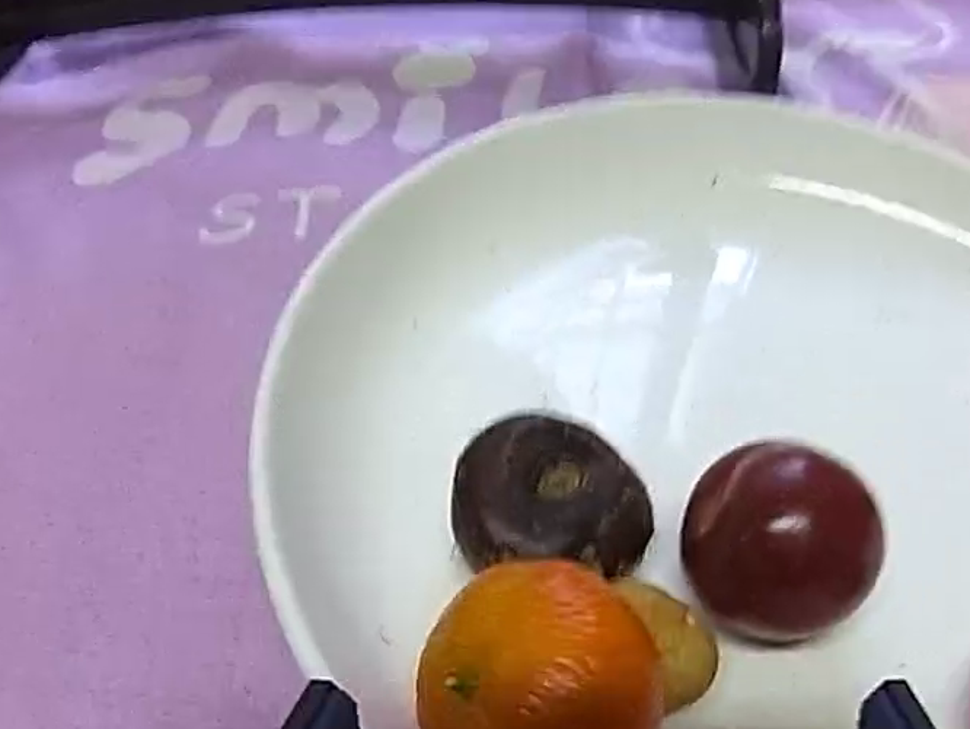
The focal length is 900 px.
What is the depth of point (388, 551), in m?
0.187
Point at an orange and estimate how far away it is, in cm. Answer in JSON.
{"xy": [541, 687], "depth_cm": 13.2}
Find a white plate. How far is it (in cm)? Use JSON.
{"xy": [766, 155], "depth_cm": 26.8}
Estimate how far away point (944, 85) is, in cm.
33.4
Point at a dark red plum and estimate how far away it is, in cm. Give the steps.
Position in the image: (781, 541)
Edge pixels: (708, 613), (852, 469)
Size in pixels = sqrt((852 - 708)^2 + (613 - 469)^2) = 204 px
Actual size: about 4.0 cm
Distance = focal length * actual size / size in pixels = 900 * 4.0 / 204 = 17.6 cm
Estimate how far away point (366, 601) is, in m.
0.172
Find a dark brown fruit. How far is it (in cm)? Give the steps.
Position in the image: (551, 494)
Edge pixels: (453, 487), (649, 500)
Size in pixels = sqrt((649 - 453)^2 + (500 - 487)^2) = 196 px
Actual size: about 4.0 cm
Distance = focal length * actual size / size in pixels = 900 * 4.0 / 196 = 18.4 cm
